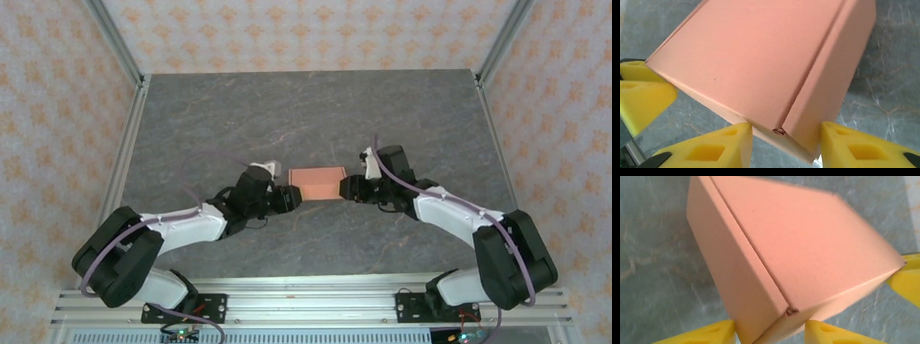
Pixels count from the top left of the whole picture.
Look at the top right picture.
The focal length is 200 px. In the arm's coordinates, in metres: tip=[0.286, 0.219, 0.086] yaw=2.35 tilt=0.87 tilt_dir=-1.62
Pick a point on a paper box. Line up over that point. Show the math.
Paper box: at (759, 47)
Going straight down, the gripper lands at: (786, 131)
Error right in the picture ≈ -0.019 m
Error up in the picture ≈ 0.042 m
Picture right, in the arm's axes = (cos(yaw), sin(yaw)) = (cos(2.35), sin(2.35)) = (-0.703, 0.711)
Picture up, in the arm's axes = (-sin(yaw), cos(yaw)) = (-0.711, -0.703)
Move = error right × picture right + error up × picture up = -0.019 × (-0.703, 0.711) + 0.042 × (-0.711, -0.703) = (-0.017, -0.043) m
New position = tip + move = (0.286, 0.219) + (-0.017, -0.043) = (0.269, 0.176) m
Length of the move = √((-0.017)² + (-0.043)²) = 0.046 m
Lined up already (within 0.02 m)? 0.046 ≥ 0.02, so no
